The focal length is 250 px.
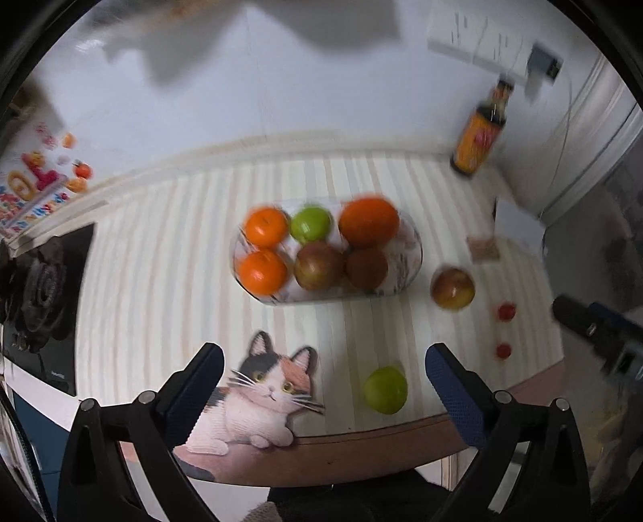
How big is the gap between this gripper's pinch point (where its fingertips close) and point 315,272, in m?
0.17

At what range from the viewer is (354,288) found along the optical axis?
32.8 centimetres

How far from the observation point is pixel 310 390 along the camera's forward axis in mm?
295

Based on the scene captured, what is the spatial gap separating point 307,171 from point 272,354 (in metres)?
0.32

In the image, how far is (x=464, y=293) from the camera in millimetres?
294

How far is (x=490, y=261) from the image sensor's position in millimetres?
372

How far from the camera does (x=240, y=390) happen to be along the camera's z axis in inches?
11.46

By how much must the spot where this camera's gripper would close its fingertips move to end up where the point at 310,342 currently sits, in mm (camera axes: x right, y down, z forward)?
(-18, 58, 189)

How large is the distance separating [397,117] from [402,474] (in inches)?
23.20

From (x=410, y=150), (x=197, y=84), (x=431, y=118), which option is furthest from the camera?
(x=410, y=150)

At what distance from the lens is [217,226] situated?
0.38 meters

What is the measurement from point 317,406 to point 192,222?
1.181 ft

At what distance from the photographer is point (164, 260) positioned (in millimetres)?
359

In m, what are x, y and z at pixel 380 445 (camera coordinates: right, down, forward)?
(0.077, 0.231, 0.265)

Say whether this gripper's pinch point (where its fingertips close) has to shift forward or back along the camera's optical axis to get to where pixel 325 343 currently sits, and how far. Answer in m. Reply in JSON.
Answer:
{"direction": "forward", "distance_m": 0.189}

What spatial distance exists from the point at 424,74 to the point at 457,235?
0.29 metres

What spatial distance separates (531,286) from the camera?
35.5 centimetres

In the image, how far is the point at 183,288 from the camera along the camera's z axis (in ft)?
1.12

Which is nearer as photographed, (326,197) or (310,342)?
(310,342)

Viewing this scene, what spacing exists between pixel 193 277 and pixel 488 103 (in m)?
0.59

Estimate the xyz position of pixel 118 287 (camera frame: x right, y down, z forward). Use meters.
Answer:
(-0.378, 0.027, 0.337)

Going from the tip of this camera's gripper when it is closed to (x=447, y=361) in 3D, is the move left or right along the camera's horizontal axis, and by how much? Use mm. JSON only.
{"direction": "right", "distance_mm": 51}

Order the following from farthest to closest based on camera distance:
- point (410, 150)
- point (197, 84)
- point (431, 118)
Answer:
point (410, 150)
point (431, 118)
point (197, 84)

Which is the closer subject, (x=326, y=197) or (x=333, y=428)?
(x=333, y=428)

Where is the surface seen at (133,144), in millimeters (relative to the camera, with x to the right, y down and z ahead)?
(-370, -249, 323)

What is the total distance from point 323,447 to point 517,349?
0.35 meters

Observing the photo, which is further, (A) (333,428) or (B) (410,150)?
(B) (410,150)
